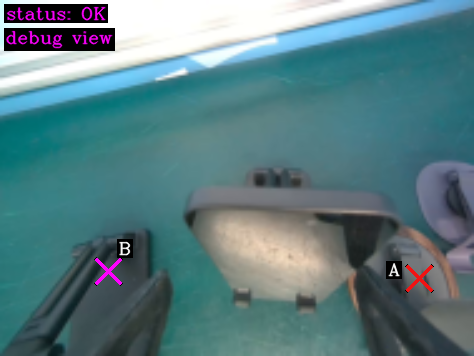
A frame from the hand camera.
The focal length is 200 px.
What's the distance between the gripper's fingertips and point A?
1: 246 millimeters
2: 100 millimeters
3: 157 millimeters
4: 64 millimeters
3
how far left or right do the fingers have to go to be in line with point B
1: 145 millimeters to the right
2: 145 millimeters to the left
2
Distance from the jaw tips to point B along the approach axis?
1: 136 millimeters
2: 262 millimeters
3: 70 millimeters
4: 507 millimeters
3
